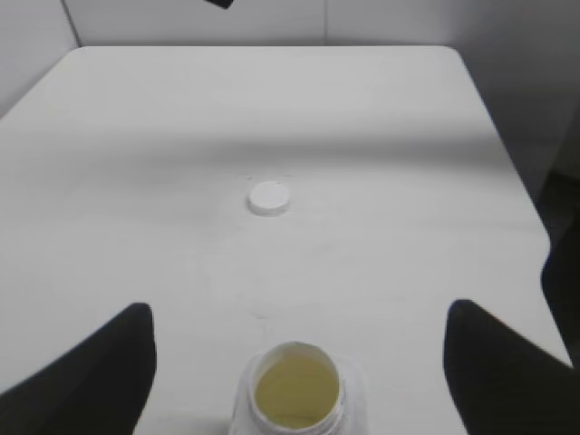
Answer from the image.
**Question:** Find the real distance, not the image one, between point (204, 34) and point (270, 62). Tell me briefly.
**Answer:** The distance of point (204, 34) from point (270, 62) is about 14.0 cm.

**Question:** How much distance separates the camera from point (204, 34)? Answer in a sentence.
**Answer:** In this image, the depth of point (204, 34) is roughly 73.0 cm.

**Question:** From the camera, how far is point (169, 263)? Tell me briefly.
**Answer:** Judging by eye, point (169, 263) is 38.5 cm from the camera.

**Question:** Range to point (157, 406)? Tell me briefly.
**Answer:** The depth of point (157, 406) is 29.3 cm.

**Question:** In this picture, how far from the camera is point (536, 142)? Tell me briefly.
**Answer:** The z-distance from the camera to point (536, 142) is 77.9 cm.

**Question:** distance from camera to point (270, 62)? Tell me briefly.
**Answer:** The depth of point (270, 62) is 67.3 cm.

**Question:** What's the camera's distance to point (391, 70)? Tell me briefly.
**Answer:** The depth of point (391, 70) is 63.6 cm.

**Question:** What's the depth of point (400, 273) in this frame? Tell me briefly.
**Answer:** The distance between the lens and point (400, 273) is 36.7 cm.

